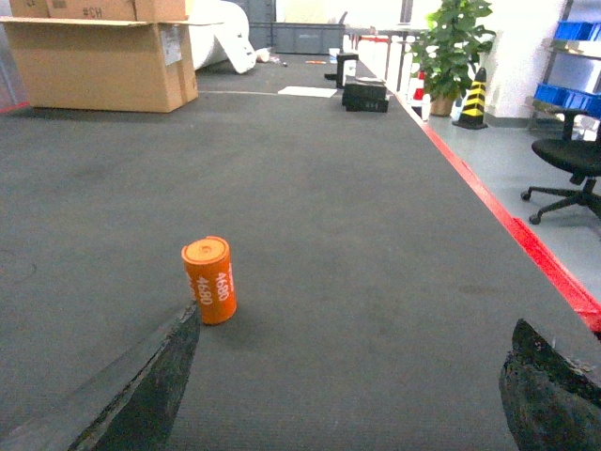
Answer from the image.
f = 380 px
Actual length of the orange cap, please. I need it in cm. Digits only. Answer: 9.0
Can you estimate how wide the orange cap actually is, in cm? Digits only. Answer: 4.1
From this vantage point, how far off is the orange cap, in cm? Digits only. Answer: 36.2
